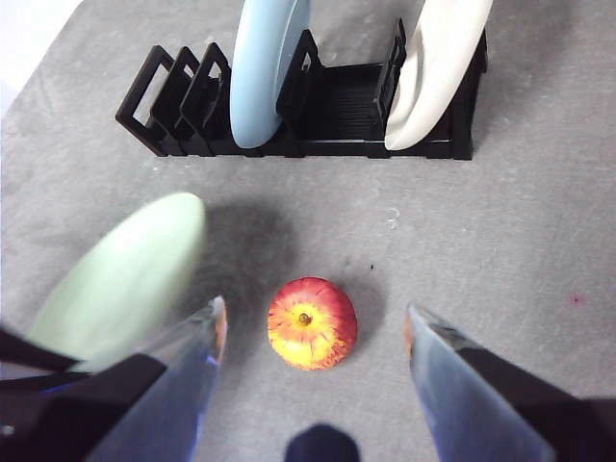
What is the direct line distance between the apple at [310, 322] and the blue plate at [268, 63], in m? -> That's roughly 0.211 m.
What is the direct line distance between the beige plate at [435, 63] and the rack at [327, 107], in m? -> That's roughly 0.222 m.
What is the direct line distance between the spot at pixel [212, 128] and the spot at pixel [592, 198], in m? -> That's roughly 0.407 m.
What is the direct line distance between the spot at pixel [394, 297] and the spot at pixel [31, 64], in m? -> That's roughly 0.855 m.
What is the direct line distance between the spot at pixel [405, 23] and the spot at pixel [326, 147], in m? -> That's roughly 0.194 m.
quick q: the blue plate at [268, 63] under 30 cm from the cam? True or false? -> false
